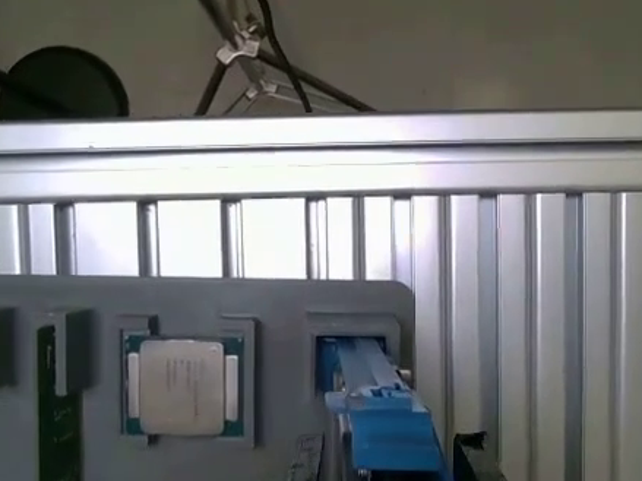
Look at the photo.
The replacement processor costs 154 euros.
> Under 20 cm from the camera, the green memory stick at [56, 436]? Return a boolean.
false
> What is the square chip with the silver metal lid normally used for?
Processing data in a computer
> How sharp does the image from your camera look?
It looks somewhat soft and low in resolution, though the main shapes are still clear.
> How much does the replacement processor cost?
154 euros
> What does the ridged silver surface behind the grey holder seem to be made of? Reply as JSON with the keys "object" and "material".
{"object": "ridged silver surface", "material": "metal"}
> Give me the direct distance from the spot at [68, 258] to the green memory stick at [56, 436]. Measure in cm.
8.2 cm
